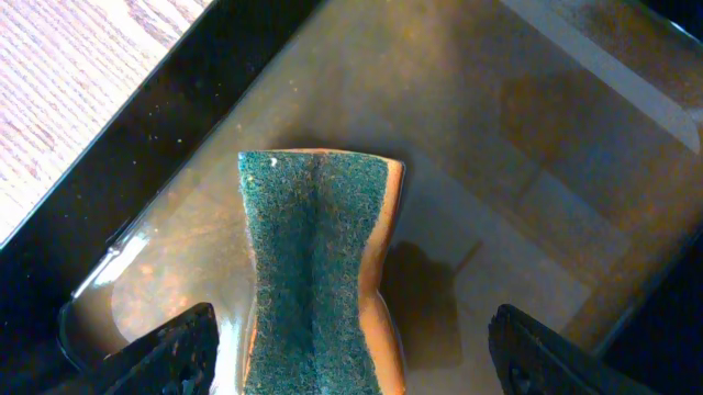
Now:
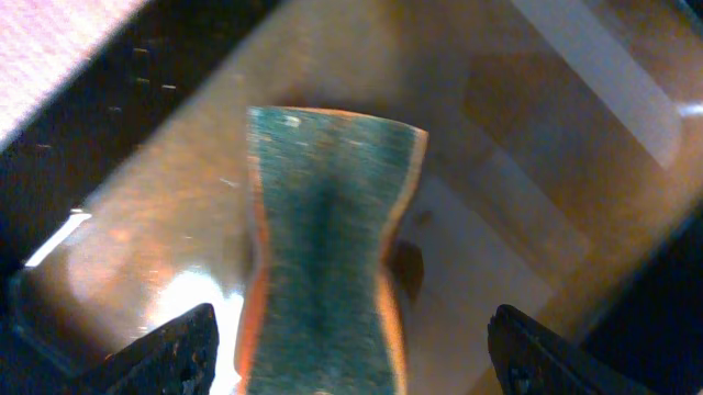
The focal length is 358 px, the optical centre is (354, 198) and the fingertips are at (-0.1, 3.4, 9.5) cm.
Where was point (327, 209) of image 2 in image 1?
[312, 236]
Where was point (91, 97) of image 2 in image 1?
[112, 155]
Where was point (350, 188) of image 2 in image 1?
[329, 217]
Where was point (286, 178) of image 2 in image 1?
[269, 211]
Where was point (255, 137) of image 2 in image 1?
[241, 178]
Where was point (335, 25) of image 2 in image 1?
[320, 76]
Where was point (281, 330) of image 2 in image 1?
[270, 350]
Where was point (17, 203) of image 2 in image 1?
[61, 245]
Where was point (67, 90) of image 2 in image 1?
[90, 152]
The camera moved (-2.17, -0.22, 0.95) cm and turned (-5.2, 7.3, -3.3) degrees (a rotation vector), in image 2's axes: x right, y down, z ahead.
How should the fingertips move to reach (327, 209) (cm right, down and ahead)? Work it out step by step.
Match in image 1: (312, 236)
Lens distortion: small
With the camera's turn undone = (312, 236) rotated by (5.2, -7.3, 3.3) degrees = (264, 200)
Disparity in x = 264 - 327 = -63 px
Pixels from centre = 264 - 354 = -90 px
Depth = (focal length × move right - pixels from centre × move ahead) / disparity = (358 × (-2.17) - (-90) × 0.95) / (-63) = (-776.86 - (-85.5)) / (-63) = -691.36 / (-63) = 11.0 cm
Right of the camera = (x - centre x) × depth / focal length = (327 - 354) × 11.0 / 358 = -0.8 cm
Down from the camera = (y - centre y) × depth / focal length = (209 - 198) × 11.0 / 358 = 0.3 cm
Offset = (right, down, depth) - fingertips = (-0.8, 0.3, 11.0) - (-0.1, 3.4, 9.5) = (-0.7, -3.1, 1.5) cm
Between the fingers? no
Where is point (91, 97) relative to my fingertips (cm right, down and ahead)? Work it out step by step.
Match in image 1: (112, 155)
Lens distortion: small
With the camera's turn undone = (112, 155) rotated by (5.2, -7.3, 3.3) degrees = (38, 98)
Disparity in x = 38 - 91 = -53 px
Pixels from centre = 38 - 354 = -316 px
Depth = (focal length × move right - pixels from centre × move ahead) / disparity = (358 × (-2.17) - (-316) × 0.95) / (-53) = (-776.86 - (-300.2)) / (-53) = -476.66 / (-53) = 9.0 cm
Right of the camera = (x - centre x) × depth / focal length = (91 - 354) × 9.0 / 358 = -6.6 cm
Down from the camera = (y - centre y) × depth / focal length = (97 - 198) × 9.0 / 358 = -2.5 cm
Offset = (right, down, depth) - fingertips = (-6.6, -2.5, 9.0) - (-0.1, 3.4, 9.5) = (-6.5, -5.9, -0.5) cm
Between the fingers? no
